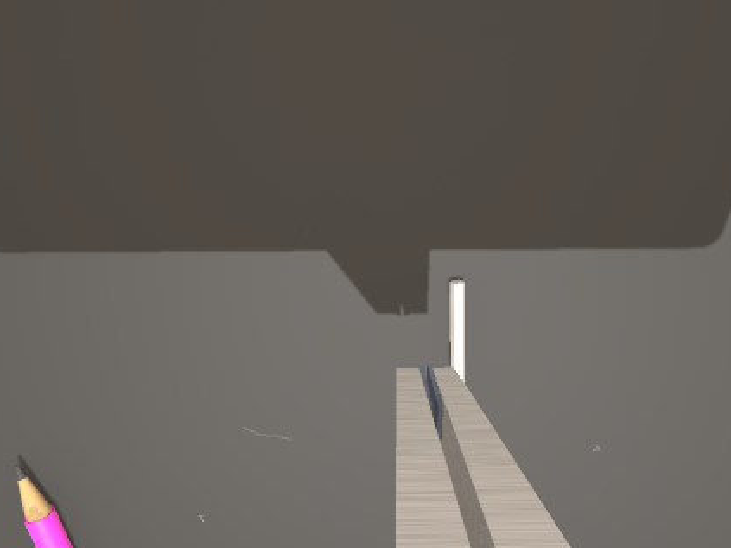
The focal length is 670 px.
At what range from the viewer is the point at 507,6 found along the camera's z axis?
16.2 centimetres

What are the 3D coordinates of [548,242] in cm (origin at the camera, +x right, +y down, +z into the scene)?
(4.8, -0.8, 17.8)

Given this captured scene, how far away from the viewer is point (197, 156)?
0.171 m

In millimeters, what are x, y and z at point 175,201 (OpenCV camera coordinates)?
(-49, -18, 174)

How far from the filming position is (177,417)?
19.2cm

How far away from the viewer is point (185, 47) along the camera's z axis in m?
0.163

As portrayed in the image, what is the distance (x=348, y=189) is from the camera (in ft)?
0.569

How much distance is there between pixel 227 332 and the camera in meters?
0.184

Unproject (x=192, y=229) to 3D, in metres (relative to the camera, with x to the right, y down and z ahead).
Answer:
(-0.045, -0.011, 0.176)

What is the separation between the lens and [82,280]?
7.07 inches

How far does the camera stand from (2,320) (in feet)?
0.599

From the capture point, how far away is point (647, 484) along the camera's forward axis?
201 millimetres
